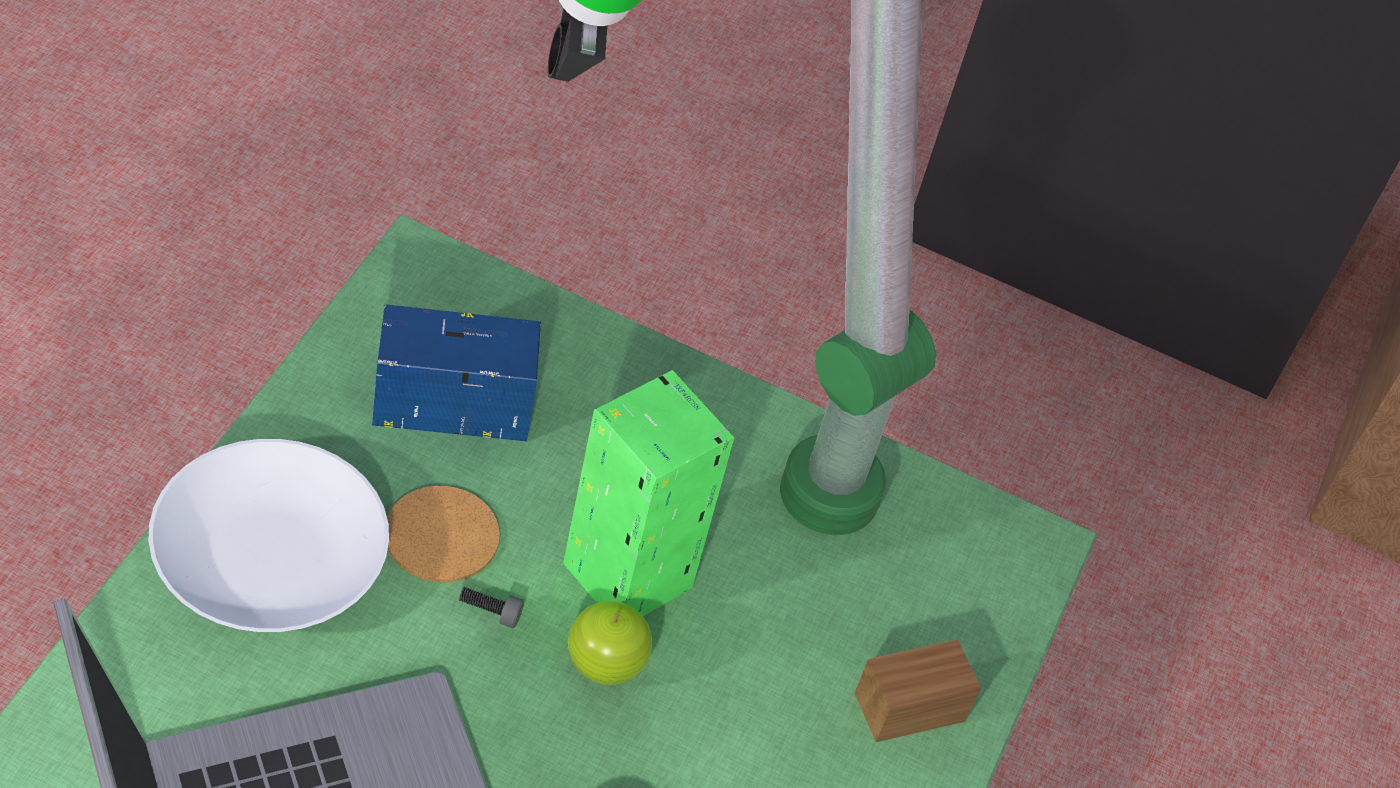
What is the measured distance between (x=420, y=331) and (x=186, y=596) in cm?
27.7

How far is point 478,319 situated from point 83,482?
0.88m

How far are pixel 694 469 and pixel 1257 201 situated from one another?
1.25 meters

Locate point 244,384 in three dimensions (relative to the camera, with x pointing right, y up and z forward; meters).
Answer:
(-0.519, 0.011, 2.631)

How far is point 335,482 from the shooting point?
1.76 metres

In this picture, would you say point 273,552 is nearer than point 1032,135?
Yes

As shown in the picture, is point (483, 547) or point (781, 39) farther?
point (781, 39)

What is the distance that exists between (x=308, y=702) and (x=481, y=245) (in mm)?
1242

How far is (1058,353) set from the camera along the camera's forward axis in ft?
9.40

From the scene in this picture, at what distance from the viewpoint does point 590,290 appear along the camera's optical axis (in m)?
2.81

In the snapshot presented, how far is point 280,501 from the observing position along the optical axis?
1760 mm

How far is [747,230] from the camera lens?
2.91 meters

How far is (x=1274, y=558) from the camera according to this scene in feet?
8.90

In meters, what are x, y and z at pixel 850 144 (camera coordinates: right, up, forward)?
(0.104, 0.172, 1.593)

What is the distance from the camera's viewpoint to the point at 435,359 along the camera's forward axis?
1.78 meters

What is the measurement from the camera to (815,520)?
1.82 m
